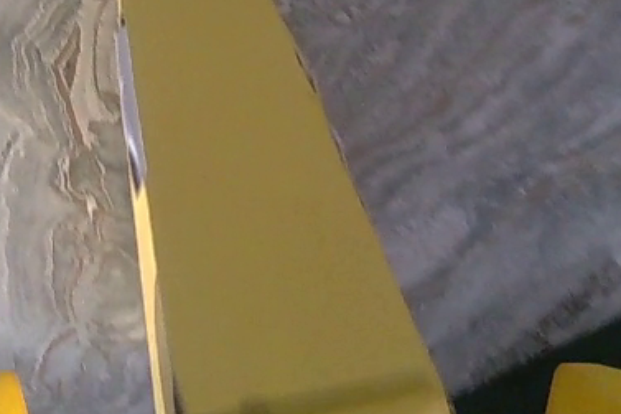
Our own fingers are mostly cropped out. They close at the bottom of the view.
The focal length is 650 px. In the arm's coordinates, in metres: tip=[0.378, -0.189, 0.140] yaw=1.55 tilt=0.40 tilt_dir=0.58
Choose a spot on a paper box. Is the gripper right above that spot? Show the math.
Paper box: pixel (303, 413)
Spot straight below the gripper: (282, 402)
Offset right in the image ~ 0.000 m
Offset up in the image ~ 0.019 m
Image right, in the arm's axes = (cos(yaw), sin(yaw)) = (cos(1.55), sin(1.55)) = (0.021, 1.000)
Image up, in the arm's axes = (-sin(yaw), cos(yaw)) = (-1.000, 0.021)
Move = offset right * image right + offset up * image up = 0.000 * (0.021, 1.000) + 0.019 * (-1.000, 0.021) = (-0.019, 0.000) m
Target = tip + move = (0.378, -0.189) + (-0.019, 0.000) = (0.359, -0.189) m
Length of the move = sqrt((-0.019)**2 + 0.000**2) = 0.019 m
Lined up (within 0.02 m)? 0.019 < 0.02, so yes
